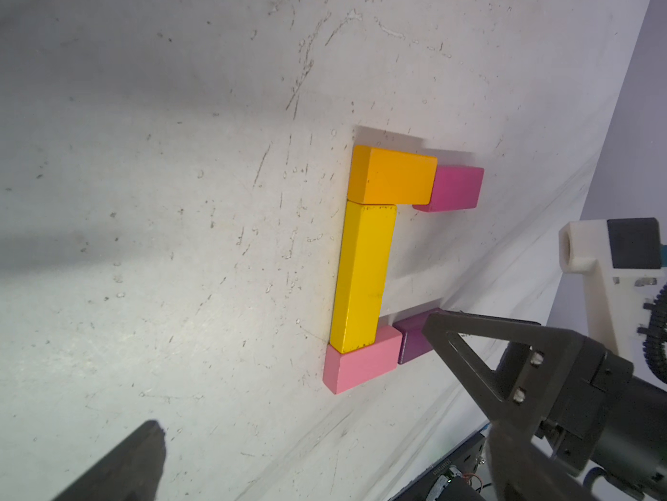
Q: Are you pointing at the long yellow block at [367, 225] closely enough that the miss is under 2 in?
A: Yep.
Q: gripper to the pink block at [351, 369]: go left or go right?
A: Right.
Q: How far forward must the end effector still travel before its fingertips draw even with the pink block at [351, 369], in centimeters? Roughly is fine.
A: 10 cm.
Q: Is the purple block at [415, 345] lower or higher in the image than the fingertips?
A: Higher.
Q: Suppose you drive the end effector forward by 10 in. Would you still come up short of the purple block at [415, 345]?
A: Nope.
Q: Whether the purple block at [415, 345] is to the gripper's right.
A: Yep.
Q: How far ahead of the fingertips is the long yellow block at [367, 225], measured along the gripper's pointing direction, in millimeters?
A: 113 mm.
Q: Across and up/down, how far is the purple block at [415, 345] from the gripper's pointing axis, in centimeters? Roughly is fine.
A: Right: 7 cm and down: 9 cm.
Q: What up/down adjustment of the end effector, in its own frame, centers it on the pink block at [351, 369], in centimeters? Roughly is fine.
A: Down: 7 cm.
